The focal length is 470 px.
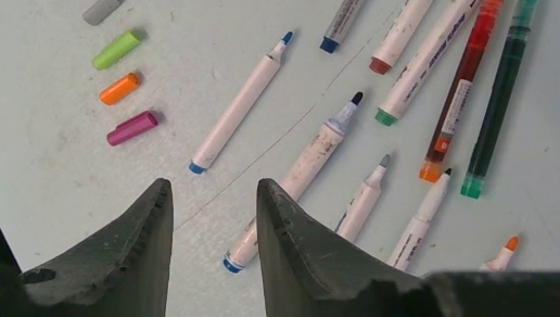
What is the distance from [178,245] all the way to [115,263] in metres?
0.26

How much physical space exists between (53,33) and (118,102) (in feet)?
0.29

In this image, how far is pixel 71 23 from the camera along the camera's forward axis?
353 millimetres

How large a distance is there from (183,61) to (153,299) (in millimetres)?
239

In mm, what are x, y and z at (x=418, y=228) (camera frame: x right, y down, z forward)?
(76, 39, 278)

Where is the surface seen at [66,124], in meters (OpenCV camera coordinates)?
(-0.172, -0.027, 0.358)

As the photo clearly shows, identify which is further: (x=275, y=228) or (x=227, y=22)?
(x=227, y=22)

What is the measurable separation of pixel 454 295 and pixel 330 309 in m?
0.03

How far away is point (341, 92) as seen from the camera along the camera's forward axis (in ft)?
0.95

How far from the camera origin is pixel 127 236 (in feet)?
0.31

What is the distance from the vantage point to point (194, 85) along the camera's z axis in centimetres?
32.1

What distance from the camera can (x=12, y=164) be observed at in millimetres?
379

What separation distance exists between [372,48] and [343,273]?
0.23 meters

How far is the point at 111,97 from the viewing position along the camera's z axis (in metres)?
0.33

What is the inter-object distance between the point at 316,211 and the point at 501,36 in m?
0.14

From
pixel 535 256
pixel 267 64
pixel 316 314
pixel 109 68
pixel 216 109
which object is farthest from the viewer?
pixel 109 68

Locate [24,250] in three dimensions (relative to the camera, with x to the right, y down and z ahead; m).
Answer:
(-0.219, 0.079, 0.378)

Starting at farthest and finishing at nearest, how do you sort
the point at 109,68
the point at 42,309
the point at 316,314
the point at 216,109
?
the point at 109,68 → the point at 216,109 → the point at 316,314 → the point at 42,309

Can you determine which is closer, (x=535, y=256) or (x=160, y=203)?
(x=160, y=203)

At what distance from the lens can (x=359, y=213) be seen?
28.3 cm

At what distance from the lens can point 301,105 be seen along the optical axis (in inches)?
11.76

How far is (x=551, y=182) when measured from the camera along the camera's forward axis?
0.26 m
